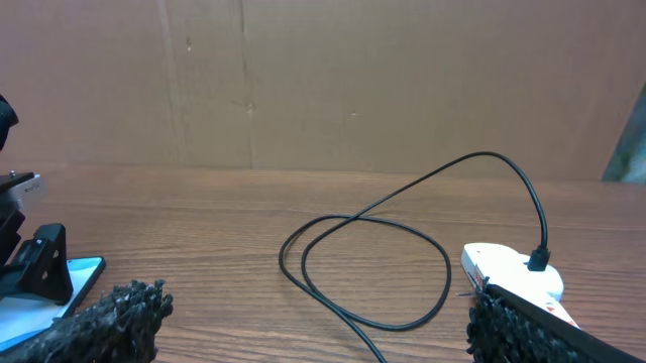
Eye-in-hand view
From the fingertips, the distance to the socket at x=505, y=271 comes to 261mm.
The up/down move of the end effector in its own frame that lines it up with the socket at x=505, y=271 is 124mm down.
